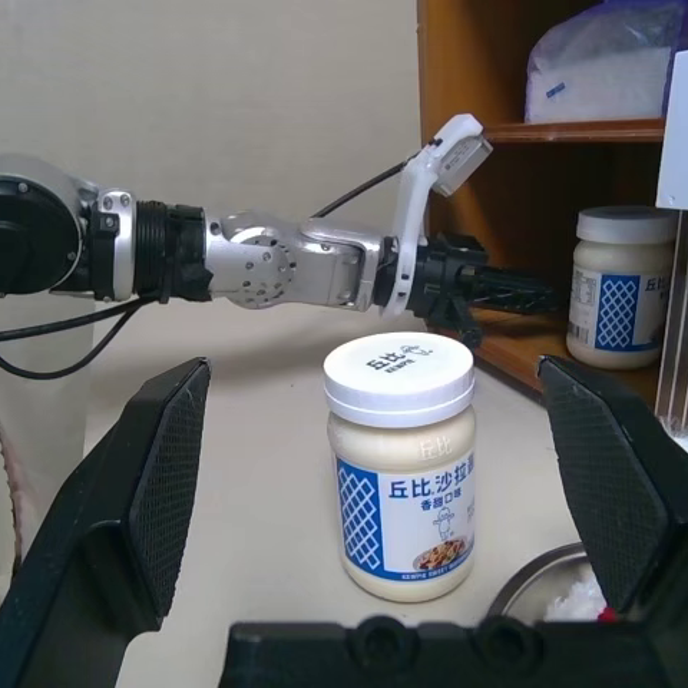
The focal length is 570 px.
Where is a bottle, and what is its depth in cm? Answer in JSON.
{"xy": [399, 387], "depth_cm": 19.9}
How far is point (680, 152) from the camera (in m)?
0.219
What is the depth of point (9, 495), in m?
1.025
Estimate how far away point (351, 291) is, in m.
0.376
